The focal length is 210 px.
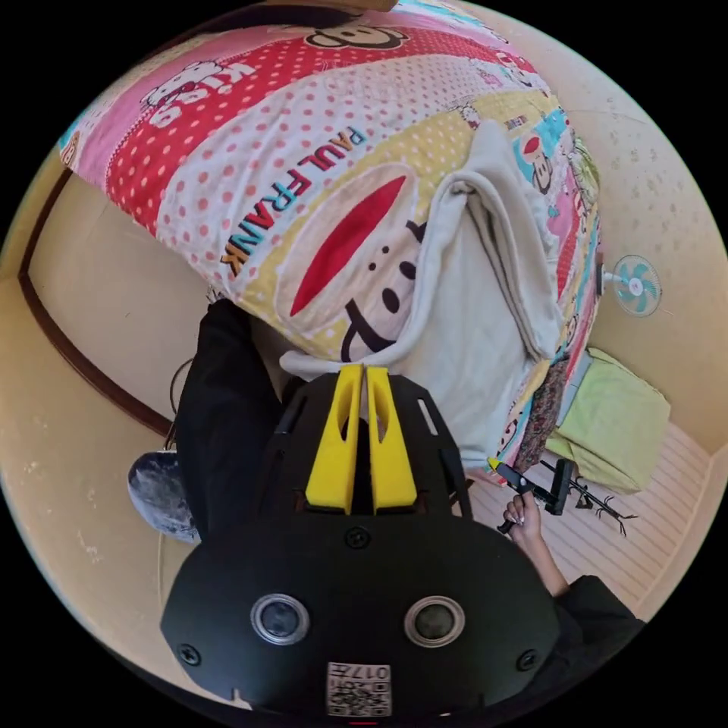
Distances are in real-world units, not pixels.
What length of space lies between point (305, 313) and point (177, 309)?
0.691 meters

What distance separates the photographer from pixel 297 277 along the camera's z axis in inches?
6.10

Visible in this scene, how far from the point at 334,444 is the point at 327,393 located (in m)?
0.029

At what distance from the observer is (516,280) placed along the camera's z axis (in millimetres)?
257

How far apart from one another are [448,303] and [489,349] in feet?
0.442

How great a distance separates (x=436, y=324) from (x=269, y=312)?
0.172 m

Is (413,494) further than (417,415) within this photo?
No

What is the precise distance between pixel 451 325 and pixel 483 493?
251.0 cm

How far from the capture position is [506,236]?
20.9cm

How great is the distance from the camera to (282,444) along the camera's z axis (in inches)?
2.99

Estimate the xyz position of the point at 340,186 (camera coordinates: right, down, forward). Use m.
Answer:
(-0.020, -0.147, 0.133)

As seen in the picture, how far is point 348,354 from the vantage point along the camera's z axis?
20.4 centimetres

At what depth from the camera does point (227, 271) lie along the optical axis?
0.454 ft

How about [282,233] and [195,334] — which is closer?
[282,233]

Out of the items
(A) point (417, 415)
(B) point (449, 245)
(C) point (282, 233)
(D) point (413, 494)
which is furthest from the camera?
(B) point (449, 245)

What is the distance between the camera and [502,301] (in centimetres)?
28.3

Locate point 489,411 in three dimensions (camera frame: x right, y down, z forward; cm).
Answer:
(24.2, 7.9, 37.4)

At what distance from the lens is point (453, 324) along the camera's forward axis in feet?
0.792

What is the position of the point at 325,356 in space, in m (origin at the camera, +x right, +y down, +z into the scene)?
(-0.039, -0.015, 0.208)

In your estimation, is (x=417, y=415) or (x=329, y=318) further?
(x=329, y=318)

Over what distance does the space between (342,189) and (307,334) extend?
12.9 centimetres

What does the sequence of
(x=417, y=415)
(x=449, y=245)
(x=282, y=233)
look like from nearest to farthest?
(x=417, y=415), (x=282, y=233), (x=449, y=245)

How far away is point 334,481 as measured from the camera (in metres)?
0.065
